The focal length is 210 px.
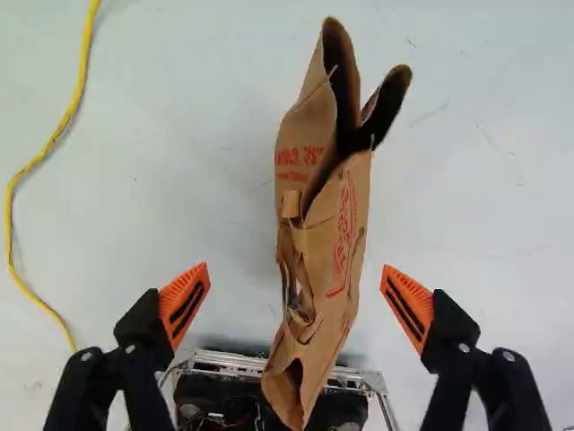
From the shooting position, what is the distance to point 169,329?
0.398 ft

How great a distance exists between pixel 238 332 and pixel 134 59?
64.4 cm

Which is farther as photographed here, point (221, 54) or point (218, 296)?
point (218, 296)

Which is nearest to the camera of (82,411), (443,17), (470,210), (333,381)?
(82,411)

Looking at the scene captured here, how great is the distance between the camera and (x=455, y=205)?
0.47 m

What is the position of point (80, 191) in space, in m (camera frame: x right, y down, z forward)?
(-0.473, -0.074, 0.458)

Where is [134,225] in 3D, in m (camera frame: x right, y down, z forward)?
(-0.369, 0.001, 0.484)

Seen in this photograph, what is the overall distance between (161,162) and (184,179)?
0.173 ft

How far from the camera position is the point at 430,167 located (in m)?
0.44

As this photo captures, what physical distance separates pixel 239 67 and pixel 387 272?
0.42 m

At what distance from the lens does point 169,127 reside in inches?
16.31

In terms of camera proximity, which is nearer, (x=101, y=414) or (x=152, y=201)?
(x=101, y=414)

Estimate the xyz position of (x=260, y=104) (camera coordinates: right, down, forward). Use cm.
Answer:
(-6.6, -22.7, 40.1)

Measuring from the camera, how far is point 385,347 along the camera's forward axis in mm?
610

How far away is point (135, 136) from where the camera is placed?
0.42 meters

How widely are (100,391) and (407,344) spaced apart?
0.70 m

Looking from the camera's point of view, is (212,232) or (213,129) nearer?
(213,129)

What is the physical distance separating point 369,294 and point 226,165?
463 millimetres

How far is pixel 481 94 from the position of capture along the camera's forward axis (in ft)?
1.29

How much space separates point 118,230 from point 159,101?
0.987ft

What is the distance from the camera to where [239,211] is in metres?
0.47

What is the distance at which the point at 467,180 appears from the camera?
45.0 centimetres

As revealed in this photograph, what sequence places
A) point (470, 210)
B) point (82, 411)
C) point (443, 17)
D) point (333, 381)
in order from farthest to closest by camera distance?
1. point (333, 381)
2. point (470, 210)
3. point (443, 17)
4. point (82, 411)
